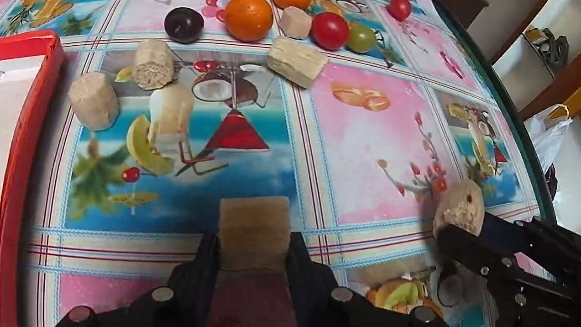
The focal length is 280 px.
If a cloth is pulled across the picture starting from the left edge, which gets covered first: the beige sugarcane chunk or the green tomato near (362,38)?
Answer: the beige sugarcane chunk
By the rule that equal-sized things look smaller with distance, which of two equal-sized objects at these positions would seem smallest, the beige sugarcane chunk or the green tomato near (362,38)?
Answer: the green tomato
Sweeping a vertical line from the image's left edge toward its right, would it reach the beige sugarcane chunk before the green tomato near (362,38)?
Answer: yes
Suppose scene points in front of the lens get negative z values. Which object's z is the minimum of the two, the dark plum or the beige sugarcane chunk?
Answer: the dark plum
